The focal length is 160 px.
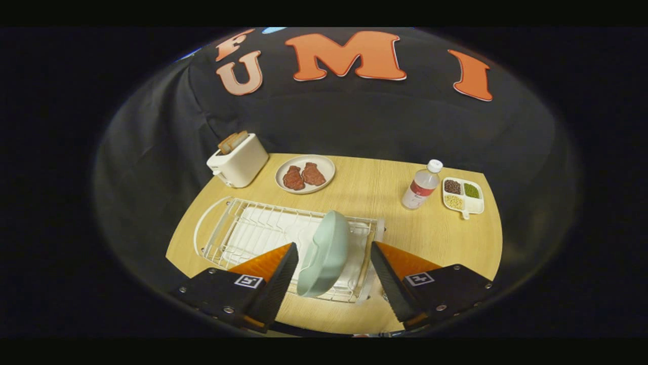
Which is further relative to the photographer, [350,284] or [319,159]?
[319,159]

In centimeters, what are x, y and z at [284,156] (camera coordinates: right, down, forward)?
(-17.7, -17.3, 62.2)

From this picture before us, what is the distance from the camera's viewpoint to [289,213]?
0.451 m

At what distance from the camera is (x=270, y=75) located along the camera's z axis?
392 mm

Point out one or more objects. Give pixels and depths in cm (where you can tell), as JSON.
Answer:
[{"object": "dish rack", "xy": [228, 228], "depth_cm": 44.1}, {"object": "plate", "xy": [324, 253]}]

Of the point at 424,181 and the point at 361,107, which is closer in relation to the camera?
the point at 424,181

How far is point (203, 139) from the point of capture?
0.596 metres

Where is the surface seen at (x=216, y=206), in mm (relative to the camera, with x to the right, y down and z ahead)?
(-429, 27, 501)

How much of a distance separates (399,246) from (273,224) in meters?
0.345

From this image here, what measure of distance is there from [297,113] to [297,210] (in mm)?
358

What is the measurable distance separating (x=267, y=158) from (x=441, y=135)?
69.1cm

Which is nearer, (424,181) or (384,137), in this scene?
(424,181)

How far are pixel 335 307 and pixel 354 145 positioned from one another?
21.04 inches

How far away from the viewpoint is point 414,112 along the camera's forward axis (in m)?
0.401

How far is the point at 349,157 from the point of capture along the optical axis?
571 mm

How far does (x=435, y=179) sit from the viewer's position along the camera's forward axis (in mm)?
298

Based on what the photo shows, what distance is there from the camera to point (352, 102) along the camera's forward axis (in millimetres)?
444

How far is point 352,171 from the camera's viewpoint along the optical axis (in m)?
0.526
